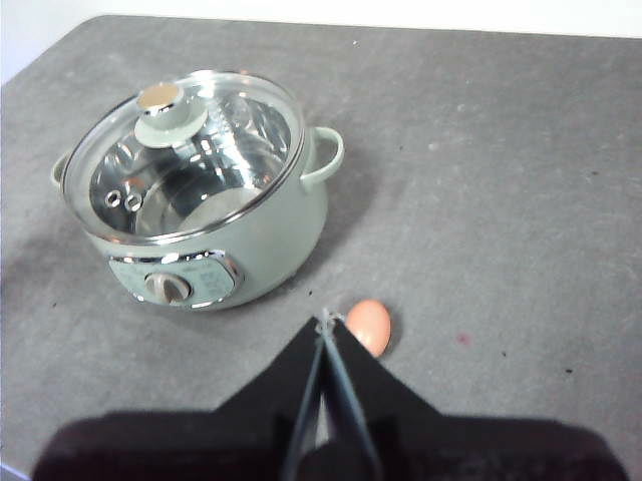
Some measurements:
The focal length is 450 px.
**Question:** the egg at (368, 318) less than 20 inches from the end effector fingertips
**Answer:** yes

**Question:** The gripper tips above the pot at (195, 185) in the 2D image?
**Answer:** no

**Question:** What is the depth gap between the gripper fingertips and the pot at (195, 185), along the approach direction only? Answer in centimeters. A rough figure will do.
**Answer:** 41

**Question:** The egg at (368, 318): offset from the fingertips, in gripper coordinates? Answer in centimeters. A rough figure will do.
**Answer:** right: 4, down: 14, forward: 25

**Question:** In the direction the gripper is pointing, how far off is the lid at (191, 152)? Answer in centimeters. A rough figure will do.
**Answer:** 40

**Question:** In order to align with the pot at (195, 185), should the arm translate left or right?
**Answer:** left

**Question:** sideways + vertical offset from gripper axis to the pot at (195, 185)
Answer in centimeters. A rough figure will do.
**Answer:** left: 16, down: 6

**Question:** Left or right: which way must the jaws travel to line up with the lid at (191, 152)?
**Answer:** left

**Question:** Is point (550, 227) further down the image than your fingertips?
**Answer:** no

